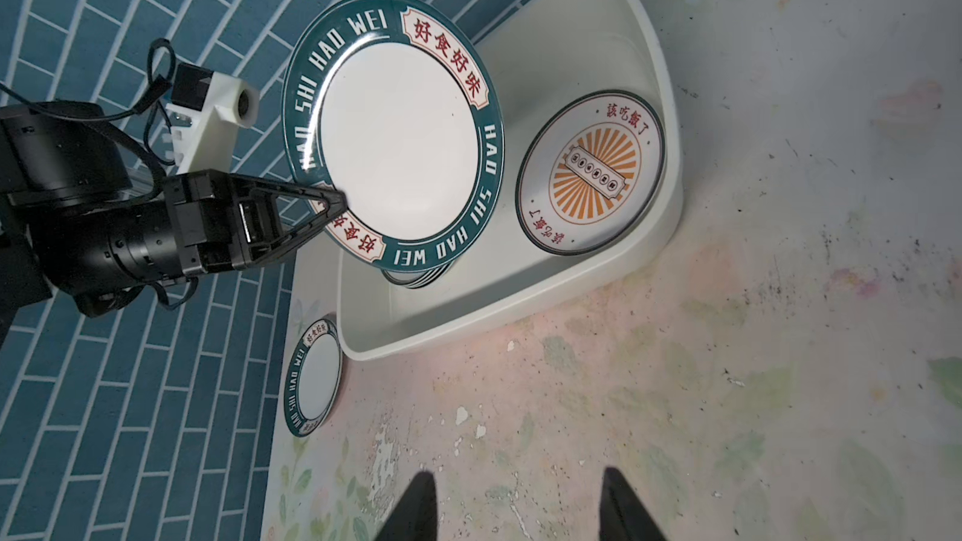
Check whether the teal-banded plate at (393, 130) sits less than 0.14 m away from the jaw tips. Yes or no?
no
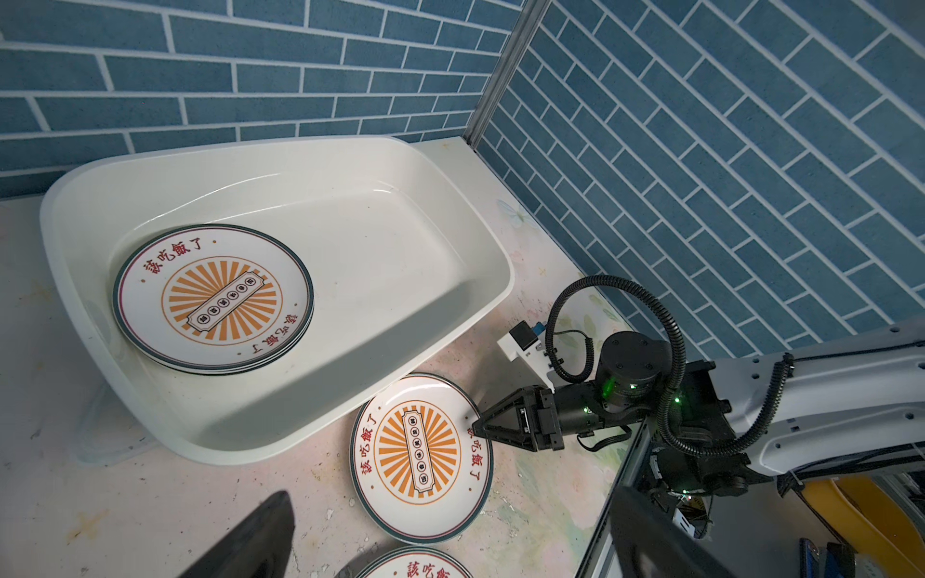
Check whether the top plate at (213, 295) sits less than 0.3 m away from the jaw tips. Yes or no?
no
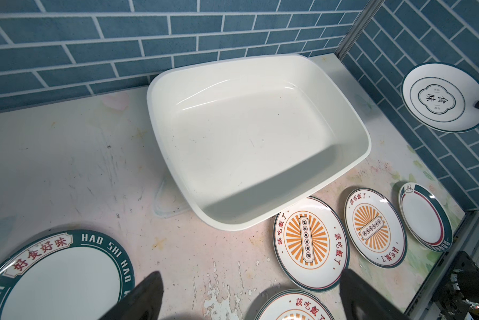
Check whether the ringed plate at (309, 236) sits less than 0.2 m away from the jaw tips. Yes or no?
no
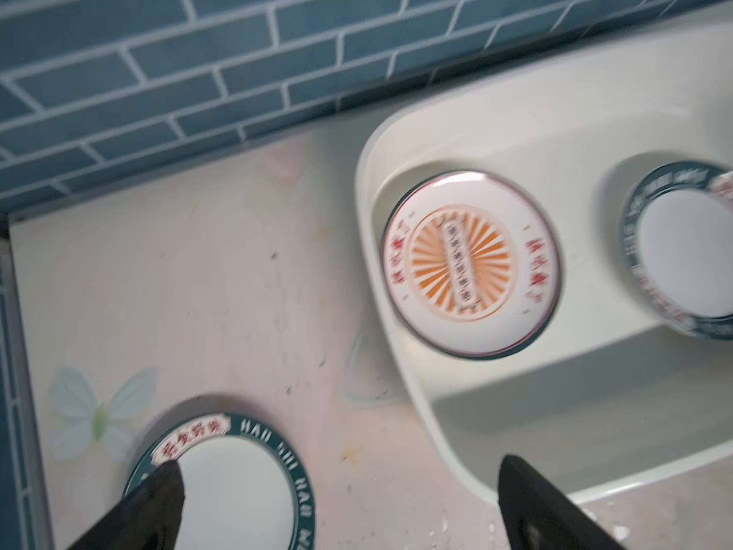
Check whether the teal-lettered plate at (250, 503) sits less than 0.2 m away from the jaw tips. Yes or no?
no
